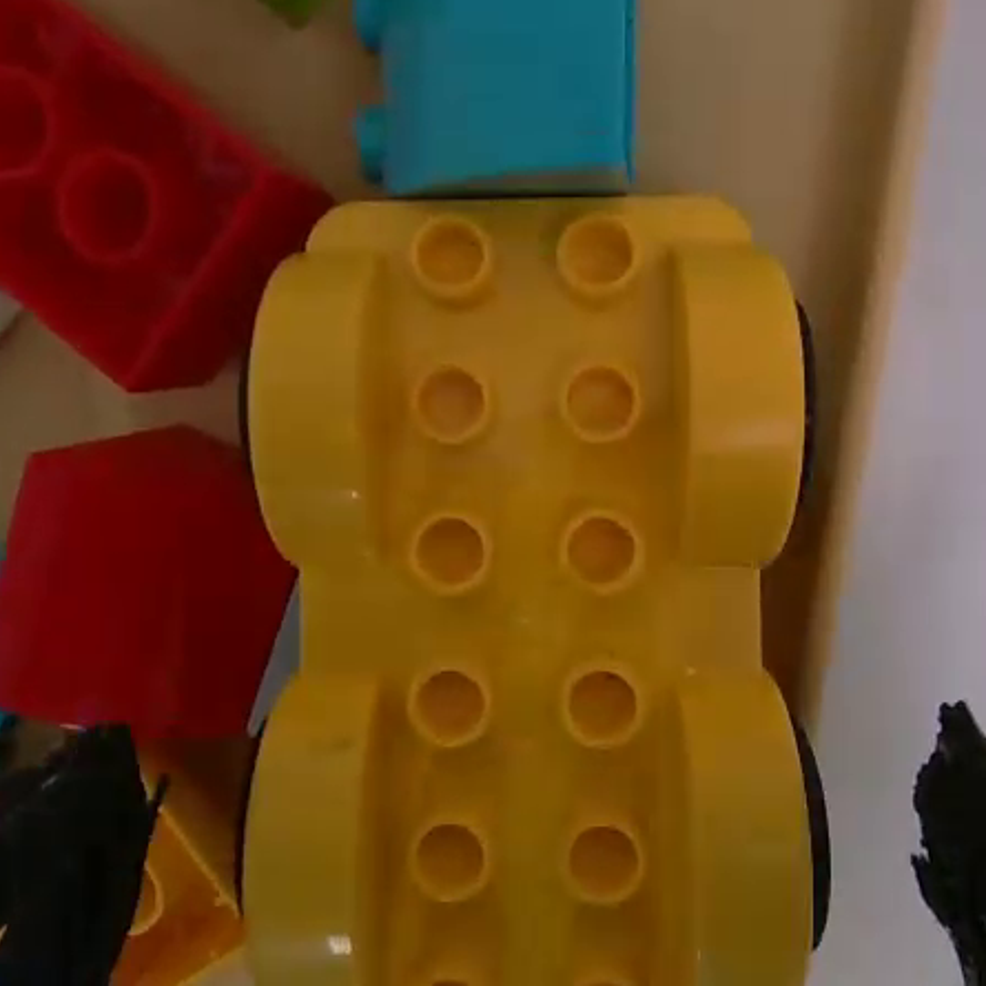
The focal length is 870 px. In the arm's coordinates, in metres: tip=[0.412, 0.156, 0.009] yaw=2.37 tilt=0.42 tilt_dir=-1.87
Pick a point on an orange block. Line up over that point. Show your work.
Orange block: pixel (189, 887)
Going straight down, the gripper lands at: (526, 776)
Error right in the image ≈ -0.046 m
Error up in the image ≈ -0.021 m
Image right, in the arm's axes = (cos(yaw), sin(yaw)) = (cos(2.37), sin(2.37)) = (-0.717, 0.697)
Image up, in the arm's axes = (-sin(yaw), cos(yaw)) = (-0.697, -0.717)
Move = error right * image right + error up * image up = -0.046 * (-0.717, 0.697) + (-0.021) * (-0.697, -0.717) = (0.048, -0.017) m
New position = tip + move = (0.412, 0.156) + (0.048, -0.017) = (0.460, 0.139) m
Length of the move = sqrt(0.048^2 + (-0.017)^2) = 0.051 m
Lined up to begin with (within 0.02 m)? 0.051 >= 0.02, so no
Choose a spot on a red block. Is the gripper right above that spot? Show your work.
Red block: pixel (138, 574)
Going straight down, the gripper lands at: (526, 776)
Error right in the image ≈ -0.044 m
Error up in the image ≈ 0.022 m
Image right, in the arm's axes = (cos(yaw), sin(yaw)) = (cos(2.37), sin(2.37)) = (-0.717, 0.697)
Image up, in the arm's axes = (-sin(yaw), cos(yaw)) = (-0.697, -0.717)
Move = error right * image right + error up * image up = -0.044 * (-0.717, 0.697) + 0.022 * (-0.697, -0.717) = (0.016, -0.046) m
New position = tip + move = (0.412, 0.156) + (0.016, -0.046) = (0.428, 0.110) m
Length of the move = sqrt(0.016^2 + (-0.046)^2) = 0.049 m
Lined up (within 0.02 m)? 0.049 >= 0.02, so no
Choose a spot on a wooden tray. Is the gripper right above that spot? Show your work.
Wooden tray: pixel (874, 346)
Going straight down, the gripper lands at: (526, 776)
Error right in the image ≈ 0.040 m
Error up in the image ≈ 0.047 m
Image right, in the arm's axes = (cos(yaw), sin(yaw)) = (cos(2.37), sin(2.37)) = (-0.717, 0.697)
Image up, in the arm's axes = (-sin(yaw), cos(yaw)) = (-0.697, -0.717)
Move = error right * image right + error up * image up = 0.040 * (-0.717, 0.697) + 0.047 * (-0.697, -0.717) = (-0.061, -0.006) m
New position = tip + move = (0.412, 0.156) + (-0.061, -0.006) = (0.351, 0.150) m
Length of the move = sqrt((-0.061)^2 + (-0.006)^2) = 0.061 m
Lined up (within 0.02 m)? 0.061 >= 0.02, so no
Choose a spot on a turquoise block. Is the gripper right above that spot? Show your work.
Turquoise block: pixel (499, 56)
Going straight down, the gripper lands at: (526, 776)
Error right in the image ≈ -0.002 m
Error up in the image ≈ 0.076 m
Image right, in the arm's axes = (cos(yaw), sin(yaw)) = (cos(2.37), sin(2.37)) = (-0.717, 0.697)
Image up, in the arm's axes = (-sin(yaw), cos(yaw)) = (-0.697, -0.717)
Move = error right * image right + error up * image up = -0.002 * (-0.717, 0.697) + 0.076 * (-0.697, -0.717) = (-0.052, -0.056) m
New position = tip + move = (0.412, 0.156) + (-0.052, -0.056) = (0.360, 0.100) m
Length of the move = sqrt((-0.052)^2 + (-0.056)^2) = 0.076 m
Lined up (within 0.02 m)? 0.076 >= 0.02, so no
